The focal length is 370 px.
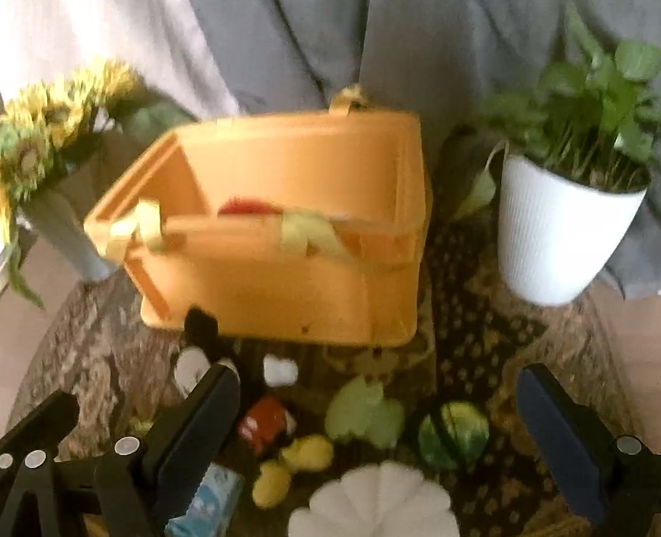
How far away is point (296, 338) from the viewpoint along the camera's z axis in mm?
335

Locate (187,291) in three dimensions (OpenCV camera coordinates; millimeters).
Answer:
(-137, 22, 336)

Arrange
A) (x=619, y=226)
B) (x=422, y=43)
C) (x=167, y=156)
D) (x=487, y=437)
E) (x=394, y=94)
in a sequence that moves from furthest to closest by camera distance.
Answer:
(x=167, y=156), (x=394, y=94), (x=422, y=43), (x=619, y=226), (x=487, y=437)

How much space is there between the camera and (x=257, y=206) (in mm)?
418

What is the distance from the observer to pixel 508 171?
0.278 meters

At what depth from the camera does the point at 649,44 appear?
7.19 inches

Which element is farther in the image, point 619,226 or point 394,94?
point 394,94

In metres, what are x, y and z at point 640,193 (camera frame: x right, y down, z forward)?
(0.241, -0.060, 0.212)

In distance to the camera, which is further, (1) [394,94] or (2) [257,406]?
(1) [394,94]

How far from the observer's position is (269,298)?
31.9cm

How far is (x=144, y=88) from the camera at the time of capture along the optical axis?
0.391 m

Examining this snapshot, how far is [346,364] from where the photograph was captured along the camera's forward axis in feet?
1.064

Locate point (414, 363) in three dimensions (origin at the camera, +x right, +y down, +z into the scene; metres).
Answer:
(0.073, 0.085, 0.315)

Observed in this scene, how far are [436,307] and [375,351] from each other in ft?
0.255

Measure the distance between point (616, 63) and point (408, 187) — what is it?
21.2cm

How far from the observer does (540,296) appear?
33.1 cm

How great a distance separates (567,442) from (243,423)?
0.784 ft

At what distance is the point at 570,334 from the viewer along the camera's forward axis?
0.306 meters

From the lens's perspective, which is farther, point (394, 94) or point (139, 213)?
point (394, 94)

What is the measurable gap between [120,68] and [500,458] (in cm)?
57.0

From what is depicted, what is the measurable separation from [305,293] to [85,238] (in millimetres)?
304

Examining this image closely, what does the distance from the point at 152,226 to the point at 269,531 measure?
24.4cm

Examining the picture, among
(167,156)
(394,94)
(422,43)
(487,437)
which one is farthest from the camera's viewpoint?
(167,156)
